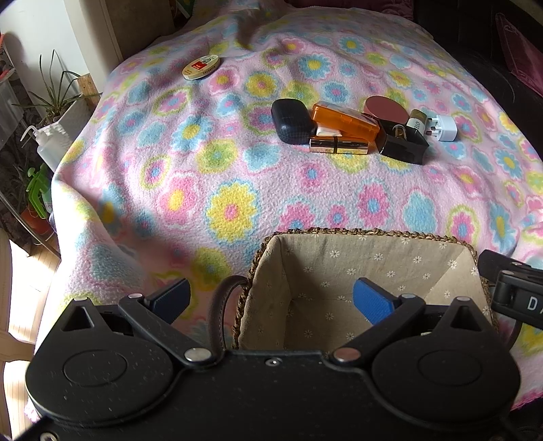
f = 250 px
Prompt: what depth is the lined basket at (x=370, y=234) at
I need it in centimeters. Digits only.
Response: 23.7

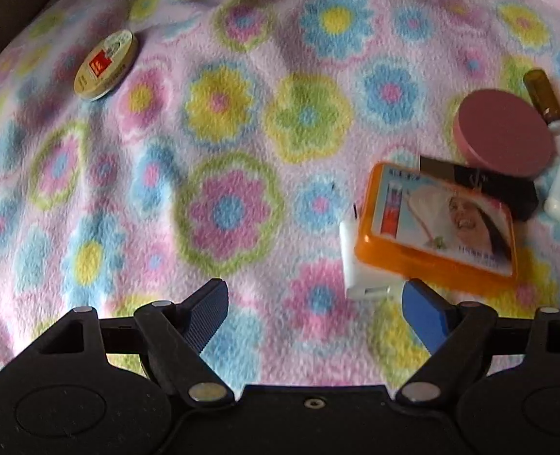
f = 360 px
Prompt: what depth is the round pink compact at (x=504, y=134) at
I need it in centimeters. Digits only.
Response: 20.2

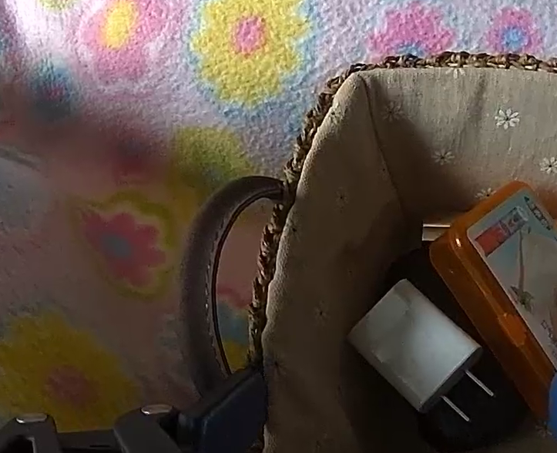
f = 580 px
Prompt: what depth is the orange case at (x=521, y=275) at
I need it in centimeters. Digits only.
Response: 19.6

